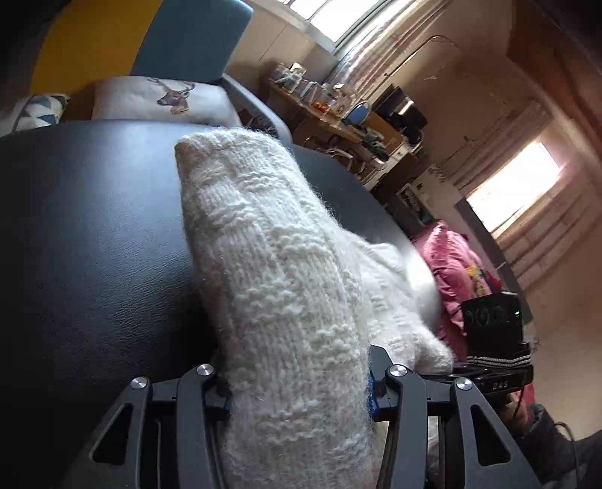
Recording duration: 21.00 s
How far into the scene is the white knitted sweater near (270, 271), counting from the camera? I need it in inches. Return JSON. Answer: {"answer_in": 3.1}
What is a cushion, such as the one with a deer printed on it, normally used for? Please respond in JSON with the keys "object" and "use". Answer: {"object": "cushion", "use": "providing comfort or support when sitting or leaning"}
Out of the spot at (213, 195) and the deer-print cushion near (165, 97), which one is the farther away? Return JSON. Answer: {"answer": "deer-print cushion near (165, 97)"}
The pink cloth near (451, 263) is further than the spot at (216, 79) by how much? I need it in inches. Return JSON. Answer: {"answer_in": 10.2}
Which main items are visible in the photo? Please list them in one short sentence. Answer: The photo shows a white knitted item, a dark smooth surface, a printed cushion, pink fabric, curtains, a cluttered desk and black gripper parts.
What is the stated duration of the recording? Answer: 21.00 s
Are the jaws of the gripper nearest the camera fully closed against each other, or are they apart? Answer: They are apart.
